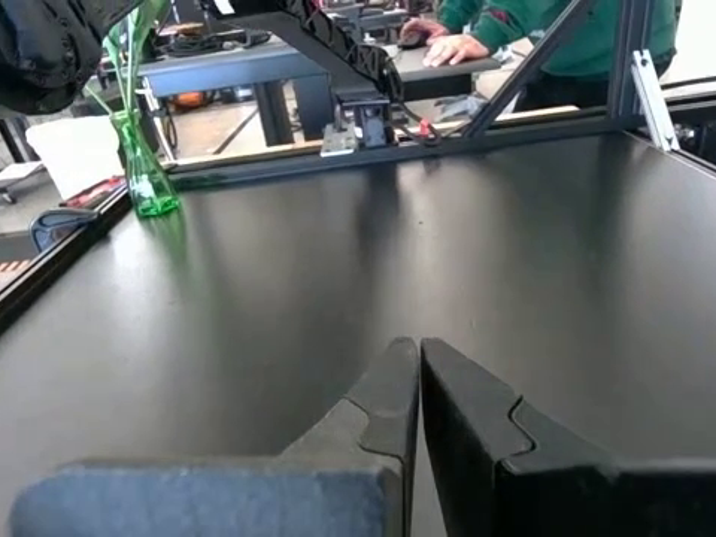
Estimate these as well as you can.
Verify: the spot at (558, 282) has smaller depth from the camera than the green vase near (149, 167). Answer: yep
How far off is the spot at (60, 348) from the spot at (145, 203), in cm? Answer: That's roughly 28cm.
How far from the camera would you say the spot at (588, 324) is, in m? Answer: Depth: 0.33m.
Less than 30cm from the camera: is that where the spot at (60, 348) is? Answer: nope
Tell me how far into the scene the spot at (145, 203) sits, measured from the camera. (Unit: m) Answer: Its depth is about 0.64m.
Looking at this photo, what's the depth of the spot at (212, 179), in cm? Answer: It's 72cm away.
